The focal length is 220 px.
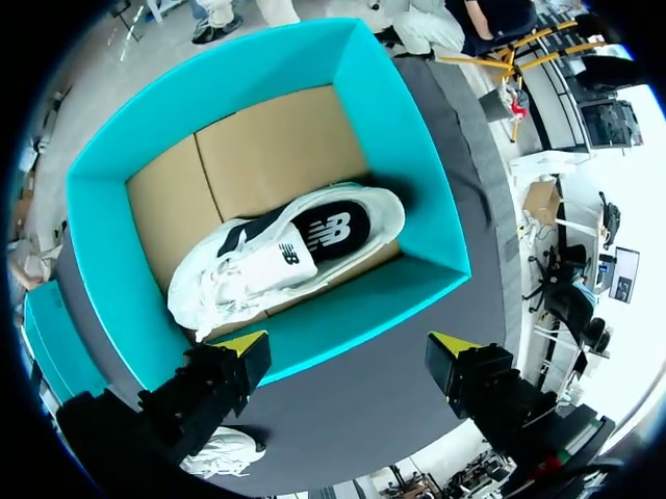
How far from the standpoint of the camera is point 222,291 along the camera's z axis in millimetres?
185

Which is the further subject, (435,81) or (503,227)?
(503,227)

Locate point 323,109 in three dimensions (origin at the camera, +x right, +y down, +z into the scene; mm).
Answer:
(-37, -203, 253)

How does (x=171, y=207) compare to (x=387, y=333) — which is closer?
(x=171, y=207)

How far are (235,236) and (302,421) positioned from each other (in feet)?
1.207

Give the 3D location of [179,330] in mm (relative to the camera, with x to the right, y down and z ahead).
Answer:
(-253, 110, 239)

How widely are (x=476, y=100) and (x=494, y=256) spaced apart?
345mm

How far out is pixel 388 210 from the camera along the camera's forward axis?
0.186 m

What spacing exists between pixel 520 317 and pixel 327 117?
0.670 meters

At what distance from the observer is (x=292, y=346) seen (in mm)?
191

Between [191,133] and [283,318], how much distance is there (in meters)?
0.286

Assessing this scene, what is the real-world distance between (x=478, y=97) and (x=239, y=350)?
6.469 feet

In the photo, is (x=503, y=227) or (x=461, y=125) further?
(x=503, y=227)

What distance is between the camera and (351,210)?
0.783ft

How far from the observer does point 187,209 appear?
0.228 m

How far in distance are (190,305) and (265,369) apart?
157mm

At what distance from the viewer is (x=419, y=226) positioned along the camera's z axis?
0.239 metres

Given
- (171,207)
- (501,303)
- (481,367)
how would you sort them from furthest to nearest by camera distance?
(501,303) > (171,207) > (481,367)

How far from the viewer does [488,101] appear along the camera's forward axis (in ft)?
3.375

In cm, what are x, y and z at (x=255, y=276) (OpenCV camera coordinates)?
(-8.5, 1.8, 18.5)

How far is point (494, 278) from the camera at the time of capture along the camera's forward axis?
1.298 feet

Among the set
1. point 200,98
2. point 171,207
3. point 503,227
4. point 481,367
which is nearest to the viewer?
point 481,367

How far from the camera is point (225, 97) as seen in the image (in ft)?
0.574
